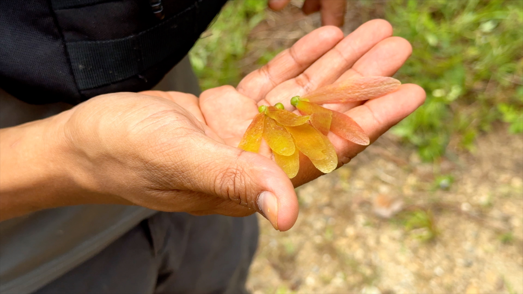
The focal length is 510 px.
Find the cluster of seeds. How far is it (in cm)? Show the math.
Location: (313, 123)
Opposite edges: (246, 150), (399, 82)
Apparent size = sqrt((399 - 246)^2 + (150 - 82)^2) = 167 px
Actual size ≈ 8.4 cm
Distance from the camera = focal length * actual size / apparent size = 510 * 8.4 / 167 = 25.7 cm
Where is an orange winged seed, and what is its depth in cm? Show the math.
Location: (353, 90)
Opposite edges: (300, 98), (400, 82)
Apparent size = sqrt((400 - 300)^2 + (98 - 82)^2) = 101 px
Actual size ≈ 5.4 cm
Distance from the camera = focal length * actual size / apparent size = 510 * 5.4 / 101 = 27.3 cm
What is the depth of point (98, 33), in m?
0.237
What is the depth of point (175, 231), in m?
0.296
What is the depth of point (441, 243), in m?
0.377
